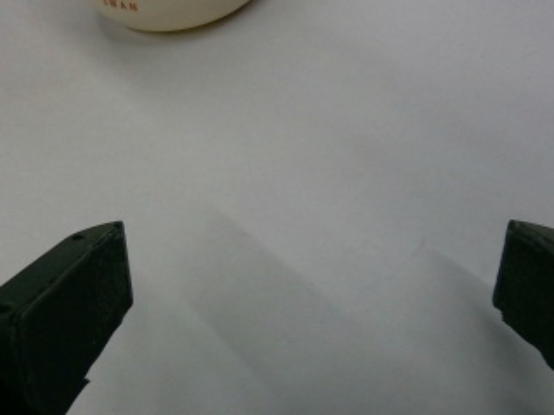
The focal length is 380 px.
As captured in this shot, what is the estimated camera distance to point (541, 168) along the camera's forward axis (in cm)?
12.3

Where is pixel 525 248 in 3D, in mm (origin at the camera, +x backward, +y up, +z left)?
(-72, -8, -47)

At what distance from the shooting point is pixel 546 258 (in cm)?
6.7

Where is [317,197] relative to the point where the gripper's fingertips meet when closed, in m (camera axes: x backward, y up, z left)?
(-0.015, 0.010, -0.005)

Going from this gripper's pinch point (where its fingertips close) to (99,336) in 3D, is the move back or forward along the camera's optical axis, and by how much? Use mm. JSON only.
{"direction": "back", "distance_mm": 38}

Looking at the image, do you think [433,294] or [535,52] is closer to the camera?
[433,294]

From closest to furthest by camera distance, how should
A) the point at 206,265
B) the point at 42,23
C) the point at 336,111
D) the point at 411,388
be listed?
1. the point at 411,388
2. the point at 206,265
3. the point at 336,111
4. the point at 42,23

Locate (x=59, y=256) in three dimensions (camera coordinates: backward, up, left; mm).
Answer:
(-70, -9, 41)

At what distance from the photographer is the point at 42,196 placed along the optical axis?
14.2 cm

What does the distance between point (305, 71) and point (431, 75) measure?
5.0 centimetres

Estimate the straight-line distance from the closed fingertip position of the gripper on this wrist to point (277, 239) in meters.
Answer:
0.013

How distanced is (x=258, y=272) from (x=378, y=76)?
0.092 meters

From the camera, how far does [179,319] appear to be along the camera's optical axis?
114mm

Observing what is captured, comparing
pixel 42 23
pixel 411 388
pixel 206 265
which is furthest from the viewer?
pixel 42 23

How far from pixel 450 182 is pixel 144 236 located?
0.342ft

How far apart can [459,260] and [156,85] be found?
0.136 meters

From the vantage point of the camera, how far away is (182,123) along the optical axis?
0.493ft

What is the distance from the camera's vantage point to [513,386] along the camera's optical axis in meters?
0.095

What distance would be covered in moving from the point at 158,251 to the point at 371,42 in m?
0.121

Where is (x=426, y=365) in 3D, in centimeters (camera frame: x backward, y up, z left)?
(-10.0, -4.2, -4.0)

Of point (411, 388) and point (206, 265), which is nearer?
point (411, 388)

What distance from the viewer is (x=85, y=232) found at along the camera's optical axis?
0.080 m

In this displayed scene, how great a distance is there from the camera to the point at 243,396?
10.2 cm

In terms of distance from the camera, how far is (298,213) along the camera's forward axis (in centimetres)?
12.6

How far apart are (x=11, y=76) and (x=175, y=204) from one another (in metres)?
0.118

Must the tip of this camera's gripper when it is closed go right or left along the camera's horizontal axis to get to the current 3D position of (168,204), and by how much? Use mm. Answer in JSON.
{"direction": "left", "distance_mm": 47}

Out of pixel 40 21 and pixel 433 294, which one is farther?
pixel 40 21
